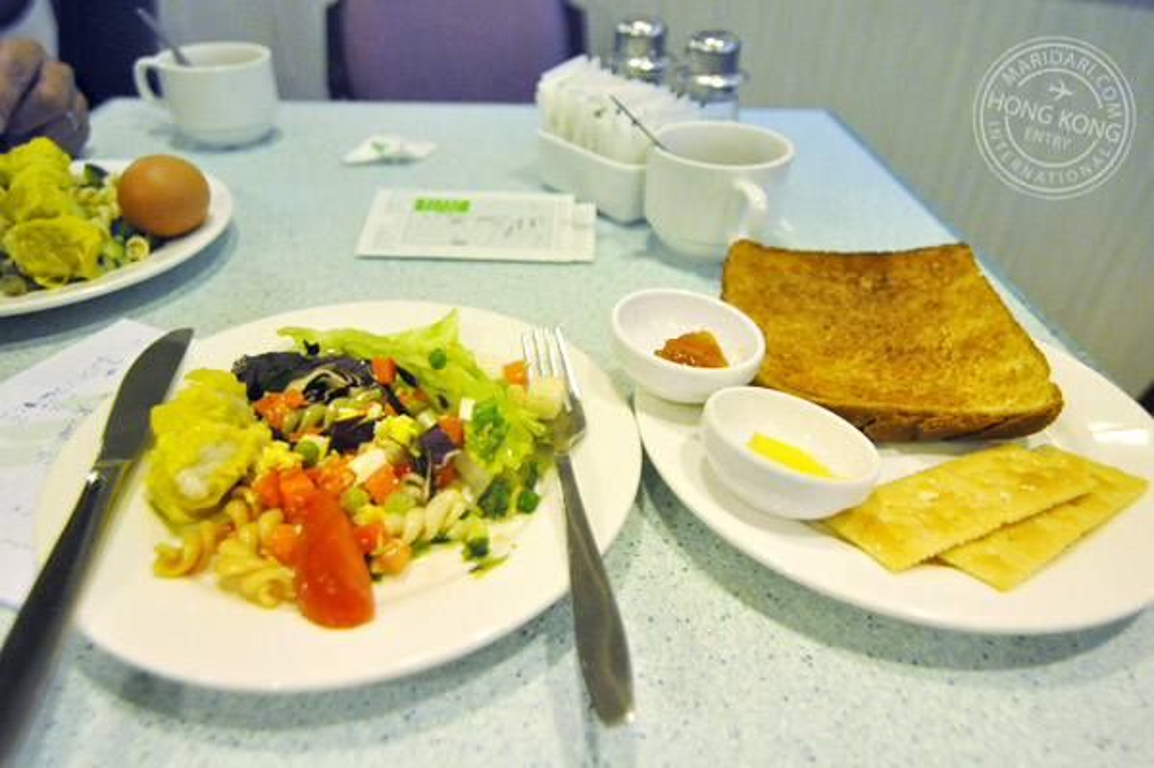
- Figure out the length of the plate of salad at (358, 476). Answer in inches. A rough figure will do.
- 9 inches.
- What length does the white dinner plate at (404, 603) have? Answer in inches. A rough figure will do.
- 7 inches.
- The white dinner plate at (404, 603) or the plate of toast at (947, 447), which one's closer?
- The white dinner plate.
